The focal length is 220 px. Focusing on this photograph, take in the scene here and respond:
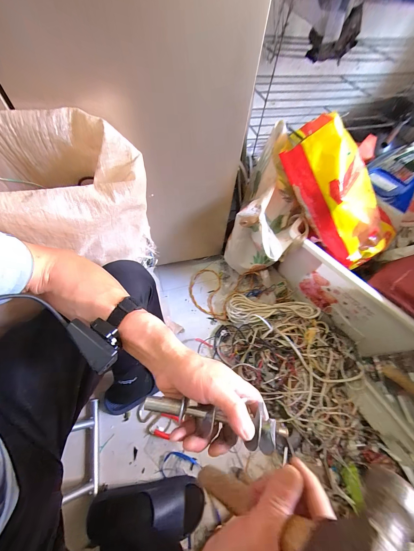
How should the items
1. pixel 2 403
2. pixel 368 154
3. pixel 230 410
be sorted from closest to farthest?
pixel 230 410 → pixel 2 403 → pixel 368 154

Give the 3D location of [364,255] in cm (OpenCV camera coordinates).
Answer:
(48.4, -6.1, 67.0)

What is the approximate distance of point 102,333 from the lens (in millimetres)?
271

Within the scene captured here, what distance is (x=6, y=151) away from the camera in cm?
41.5

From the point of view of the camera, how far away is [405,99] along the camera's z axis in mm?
1224

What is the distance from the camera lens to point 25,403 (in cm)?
33.8

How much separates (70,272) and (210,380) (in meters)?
0.246

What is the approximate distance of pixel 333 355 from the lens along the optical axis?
0.701 meters

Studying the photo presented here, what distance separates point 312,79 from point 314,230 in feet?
3.534

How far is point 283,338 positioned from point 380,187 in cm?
97.1

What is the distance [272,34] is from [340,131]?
67.3cm

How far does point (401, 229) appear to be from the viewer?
0.794 metres

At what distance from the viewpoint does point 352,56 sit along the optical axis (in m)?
1.123

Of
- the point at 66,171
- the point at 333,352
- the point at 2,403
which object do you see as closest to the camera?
the point at 2,403

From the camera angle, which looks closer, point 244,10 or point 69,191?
point 244,10

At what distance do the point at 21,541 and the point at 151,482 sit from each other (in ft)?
1.153

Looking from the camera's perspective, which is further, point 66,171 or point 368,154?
point 368,154

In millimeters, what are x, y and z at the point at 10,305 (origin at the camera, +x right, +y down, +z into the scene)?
(-360, 56, 397)

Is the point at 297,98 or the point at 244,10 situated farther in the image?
the point at 297,98

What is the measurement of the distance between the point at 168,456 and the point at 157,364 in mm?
536

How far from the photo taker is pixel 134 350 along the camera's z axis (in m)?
0.287

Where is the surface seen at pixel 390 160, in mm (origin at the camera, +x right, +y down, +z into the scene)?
(1034, -649, 1227)

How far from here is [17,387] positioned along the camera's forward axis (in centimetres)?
33.6
